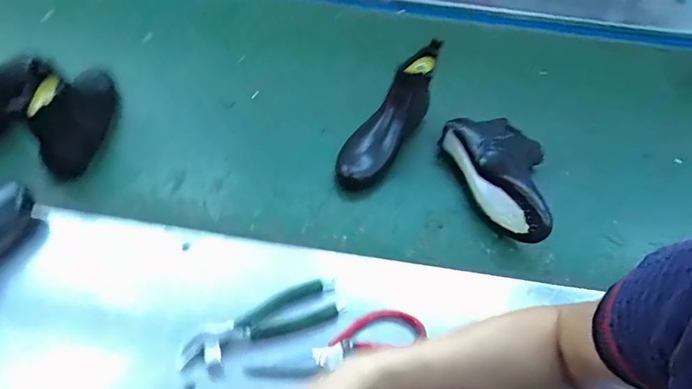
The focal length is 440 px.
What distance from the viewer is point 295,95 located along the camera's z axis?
104.9cm

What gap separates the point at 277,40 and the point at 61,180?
0.604m

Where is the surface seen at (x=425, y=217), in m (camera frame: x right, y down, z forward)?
(0.121, 0.034, 0.668)

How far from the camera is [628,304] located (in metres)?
0.275

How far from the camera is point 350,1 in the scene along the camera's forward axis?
1.056m

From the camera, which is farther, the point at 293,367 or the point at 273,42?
the point at 273,42

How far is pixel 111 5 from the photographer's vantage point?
50.42 inches

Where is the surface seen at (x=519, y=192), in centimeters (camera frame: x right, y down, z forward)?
(24.5, -0.3, 62.3)

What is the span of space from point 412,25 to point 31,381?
1015 millimetres

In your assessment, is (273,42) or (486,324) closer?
(486,324)

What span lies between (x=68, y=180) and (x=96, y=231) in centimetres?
16.8

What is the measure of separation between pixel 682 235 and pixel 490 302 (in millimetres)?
1443

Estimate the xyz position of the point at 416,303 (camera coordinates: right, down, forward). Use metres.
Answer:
(0.094, 0.145, 0.585)

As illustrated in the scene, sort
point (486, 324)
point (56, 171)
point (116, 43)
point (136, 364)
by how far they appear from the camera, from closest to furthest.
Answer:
1. point (486, 324)
2. point (136, 364)
3. point (56, 171)
4. point (116, 43)

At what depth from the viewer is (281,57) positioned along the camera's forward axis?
107.2 centimetres

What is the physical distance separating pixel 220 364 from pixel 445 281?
29.4 cm

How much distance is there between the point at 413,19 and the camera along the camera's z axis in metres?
1.106

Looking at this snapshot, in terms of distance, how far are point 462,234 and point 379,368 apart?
14.00 inches

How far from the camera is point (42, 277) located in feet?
1.770

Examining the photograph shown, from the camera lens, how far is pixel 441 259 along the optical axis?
61.4 centimetres

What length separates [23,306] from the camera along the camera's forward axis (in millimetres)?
512

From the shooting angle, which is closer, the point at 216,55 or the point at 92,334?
the point at 92,334

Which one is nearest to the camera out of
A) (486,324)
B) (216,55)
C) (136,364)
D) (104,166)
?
(486,324)
